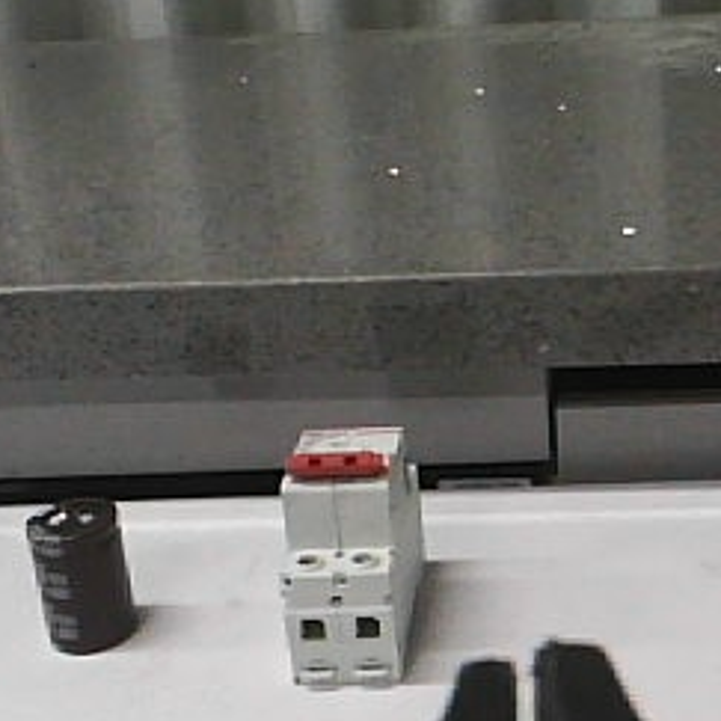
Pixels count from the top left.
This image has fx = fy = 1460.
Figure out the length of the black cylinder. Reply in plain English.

Estimated 2.0 inches.

